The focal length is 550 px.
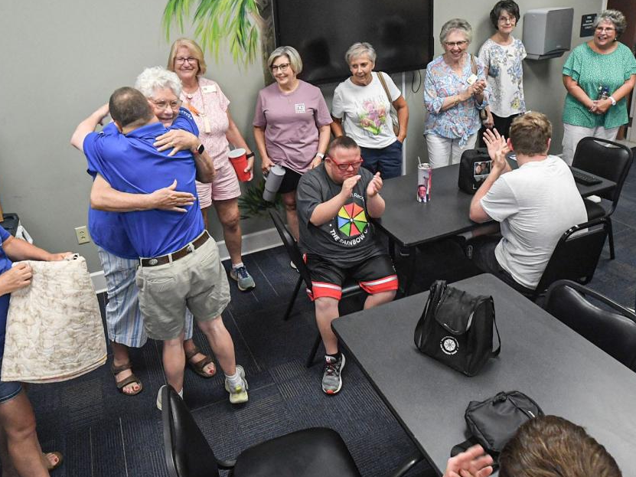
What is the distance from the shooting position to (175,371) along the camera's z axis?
262cm

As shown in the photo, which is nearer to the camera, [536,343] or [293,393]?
[536,343]

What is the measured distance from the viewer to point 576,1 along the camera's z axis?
17.5ft

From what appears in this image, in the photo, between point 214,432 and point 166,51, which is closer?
point 214,432

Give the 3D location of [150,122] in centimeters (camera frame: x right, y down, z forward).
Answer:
(-68, -47, 226)

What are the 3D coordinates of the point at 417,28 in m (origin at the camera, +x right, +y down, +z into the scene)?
(0.81, -1.70, 4.48)

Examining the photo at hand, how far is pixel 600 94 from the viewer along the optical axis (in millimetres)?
4548

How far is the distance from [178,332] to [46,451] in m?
0.90

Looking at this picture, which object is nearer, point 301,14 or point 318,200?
point 318,200

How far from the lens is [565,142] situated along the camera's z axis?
15.8ft

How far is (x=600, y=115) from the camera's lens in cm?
461

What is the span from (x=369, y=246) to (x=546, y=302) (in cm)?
101

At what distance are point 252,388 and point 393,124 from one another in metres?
2.27

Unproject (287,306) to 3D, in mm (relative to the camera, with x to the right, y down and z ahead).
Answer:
(-206, 461, 3724)

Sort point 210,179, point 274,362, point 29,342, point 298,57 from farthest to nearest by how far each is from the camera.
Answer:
1. point 298,57
2. point 274,362
3. point 210,179
4. point 29,342

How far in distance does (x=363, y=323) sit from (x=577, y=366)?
0.77m

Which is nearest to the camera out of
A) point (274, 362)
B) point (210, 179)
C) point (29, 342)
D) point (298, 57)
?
point (29, 342)

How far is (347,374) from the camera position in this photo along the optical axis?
302 centimetres

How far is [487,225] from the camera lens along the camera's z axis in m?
3.03

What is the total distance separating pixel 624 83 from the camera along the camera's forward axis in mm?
4501

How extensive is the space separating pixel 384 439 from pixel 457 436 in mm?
1049

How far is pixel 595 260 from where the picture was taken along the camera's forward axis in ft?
9.31

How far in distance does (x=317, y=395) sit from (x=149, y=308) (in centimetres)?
101
